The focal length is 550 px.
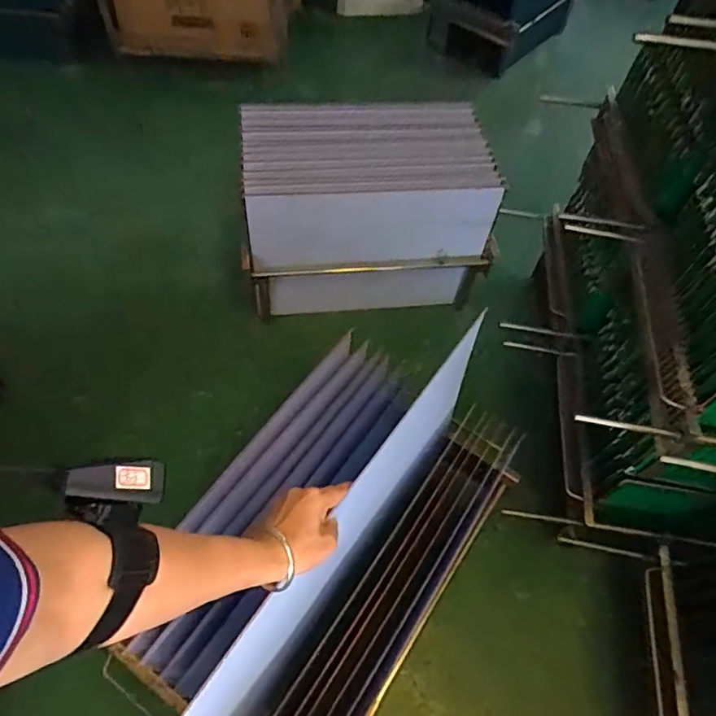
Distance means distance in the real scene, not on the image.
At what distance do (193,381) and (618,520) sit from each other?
3.720 feet

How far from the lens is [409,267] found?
143.0cm

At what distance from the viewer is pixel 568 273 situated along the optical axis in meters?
1.378

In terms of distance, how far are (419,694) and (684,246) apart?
37.24 inches

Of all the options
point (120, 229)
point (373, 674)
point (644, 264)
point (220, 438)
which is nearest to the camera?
point (373, 674)

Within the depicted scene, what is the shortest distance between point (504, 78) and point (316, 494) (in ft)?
8.297

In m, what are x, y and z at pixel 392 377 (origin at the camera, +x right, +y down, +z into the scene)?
(0.061, 0.035, 0.964)

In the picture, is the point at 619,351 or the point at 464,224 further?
the point at 464,224

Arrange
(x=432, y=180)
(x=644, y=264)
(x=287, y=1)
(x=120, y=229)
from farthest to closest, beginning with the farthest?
(x=287, y=1), (x=120, y=229), (x=432, y=180), (x=644, y=264)

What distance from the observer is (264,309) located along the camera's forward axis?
4.897 ft

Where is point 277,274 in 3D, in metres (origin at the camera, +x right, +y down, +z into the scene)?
(-0.207, -0.214, 1.402)

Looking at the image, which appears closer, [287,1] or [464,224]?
[464,224]

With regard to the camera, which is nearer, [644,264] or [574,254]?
[644,264]

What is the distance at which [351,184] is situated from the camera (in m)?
1.244

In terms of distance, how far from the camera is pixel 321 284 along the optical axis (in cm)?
143.6

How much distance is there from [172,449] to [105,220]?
0.670m

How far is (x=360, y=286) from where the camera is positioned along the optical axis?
1.466m

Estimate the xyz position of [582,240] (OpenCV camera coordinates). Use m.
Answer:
(0.517, -0.270, 1.259)

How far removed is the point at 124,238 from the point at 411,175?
0.769m

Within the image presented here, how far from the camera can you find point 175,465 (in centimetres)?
161.2

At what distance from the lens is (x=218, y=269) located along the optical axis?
1414 mm

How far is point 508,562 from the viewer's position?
130.0 cm

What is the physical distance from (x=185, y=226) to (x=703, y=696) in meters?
1.398
